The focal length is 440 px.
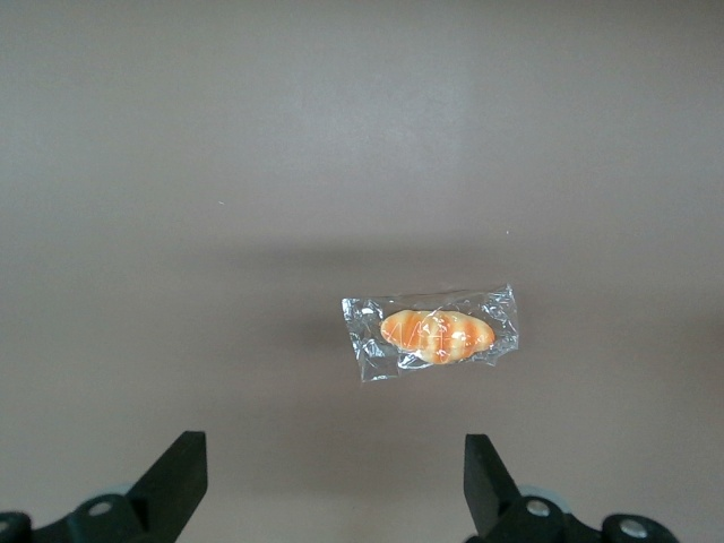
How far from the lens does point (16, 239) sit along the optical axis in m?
0.522

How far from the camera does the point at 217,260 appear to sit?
0.525m

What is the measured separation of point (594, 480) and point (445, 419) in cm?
22.3

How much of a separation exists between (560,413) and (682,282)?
0.216m

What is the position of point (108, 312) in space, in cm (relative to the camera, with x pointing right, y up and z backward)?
(-31.9, -4.4, -54.2)

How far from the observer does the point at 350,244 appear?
51.8 cm

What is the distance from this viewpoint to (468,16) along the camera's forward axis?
1.512 ft

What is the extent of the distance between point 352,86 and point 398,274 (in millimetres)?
217

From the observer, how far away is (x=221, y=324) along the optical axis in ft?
1.779

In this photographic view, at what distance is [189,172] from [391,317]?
11.32 inches

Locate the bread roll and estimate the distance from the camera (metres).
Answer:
[436, 333], 0.500 metres

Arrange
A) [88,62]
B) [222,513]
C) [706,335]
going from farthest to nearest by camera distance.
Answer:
[222,513] > [706,335] > [88,62]

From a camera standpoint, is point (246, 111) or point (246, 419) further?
point (246, 419)

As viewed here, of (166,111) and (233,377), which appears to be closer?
(166,111)

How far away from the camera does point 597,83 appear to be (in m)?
0.473

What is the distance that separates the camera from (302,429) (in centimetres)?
57.2

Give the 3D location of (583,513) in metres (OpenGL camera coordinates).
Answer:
(0.298, -0.322, -0.596)

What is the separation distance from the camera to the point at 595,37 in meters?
0.463
